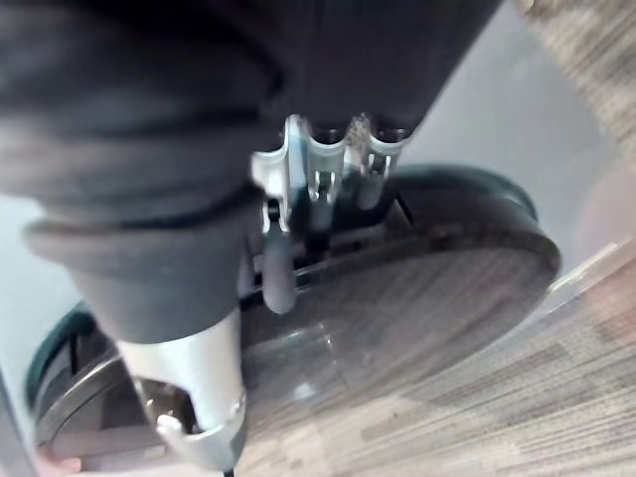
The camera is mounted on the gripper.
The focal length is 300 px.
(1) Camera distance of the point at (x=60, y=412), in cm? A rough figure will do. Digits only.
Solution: 16
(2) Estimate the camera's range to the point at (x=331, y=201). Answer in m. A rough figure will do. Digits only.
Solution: 0.13
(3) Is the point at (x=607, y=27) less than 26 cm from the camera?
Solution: Yes
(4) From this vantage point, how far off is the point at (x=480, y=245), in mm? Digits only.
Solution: 160
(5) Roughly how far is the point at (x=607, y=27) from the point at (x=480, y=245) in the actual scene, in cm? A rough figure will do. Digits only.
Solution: 13
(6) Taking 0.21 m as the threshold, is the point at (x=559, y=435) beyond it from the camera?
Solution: Yes
